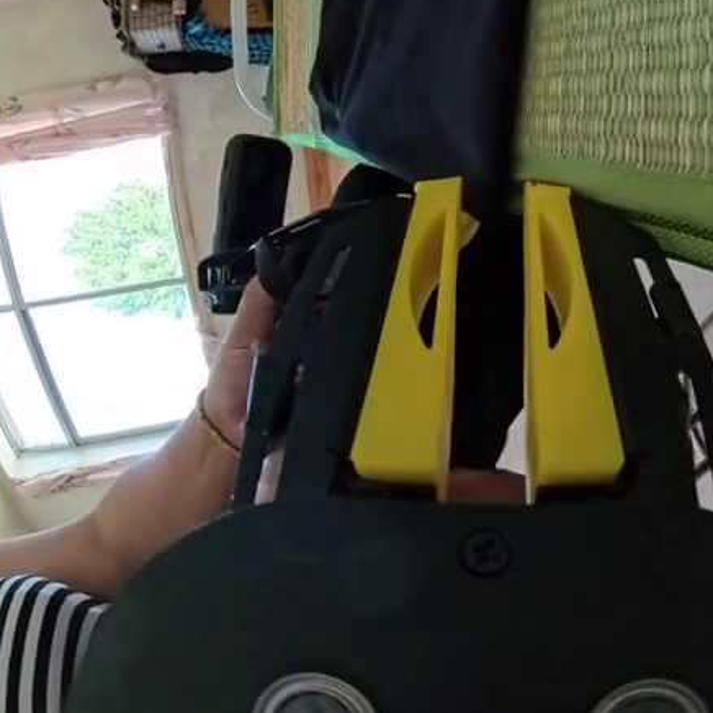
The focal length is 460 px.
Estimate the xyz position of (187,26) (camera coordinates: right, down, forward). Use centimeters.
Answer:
(-111.4, -174.9, 216.1)

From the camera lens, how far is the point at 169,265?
3.751 m

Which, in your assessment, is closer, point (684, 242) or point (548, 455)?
point (548, 455)

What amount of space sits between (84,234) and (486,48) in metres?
4.053

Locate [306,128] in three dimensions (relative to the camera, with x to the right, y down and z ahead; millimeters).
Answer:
(-101, -379, 732)

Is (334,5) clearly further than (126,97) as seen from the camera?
No

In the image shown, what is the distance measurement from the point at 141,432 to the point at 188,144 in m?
2.835

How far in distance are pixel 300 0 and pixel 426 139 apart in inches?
25.19

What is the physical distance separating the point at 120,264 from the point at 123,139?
41.47 inches

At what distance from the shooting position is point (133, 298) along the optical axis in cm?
385.3

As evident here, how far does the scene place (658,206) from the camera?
132mm

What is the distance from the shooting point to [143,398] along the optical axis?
4.390m

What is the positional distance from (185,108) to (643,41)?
3.584 meters

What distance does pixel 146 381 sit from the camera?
430.6cm

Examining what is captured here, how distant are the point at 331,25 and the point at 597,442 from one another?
17.61 inches

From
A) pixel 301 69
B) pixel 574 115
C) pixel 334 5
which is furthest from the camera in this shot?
pixel 301 69

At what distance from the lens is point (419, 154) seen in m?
0.279

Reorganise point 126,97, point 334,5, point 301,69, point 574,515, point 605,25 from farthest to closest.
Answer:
point 126,97, point 301,69, point 334,5, point 605,25, point 574,515

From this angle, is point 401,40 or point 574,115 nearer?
point 574,115

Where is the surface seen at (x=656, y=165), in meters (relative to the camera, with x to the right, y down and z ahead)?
(0.104, -0.062, 0.126)

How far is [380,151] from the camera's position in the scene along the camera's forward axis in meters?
0.338

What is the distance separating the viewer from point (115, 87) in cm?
274.9

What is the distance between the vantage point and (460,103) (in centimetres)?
21.7
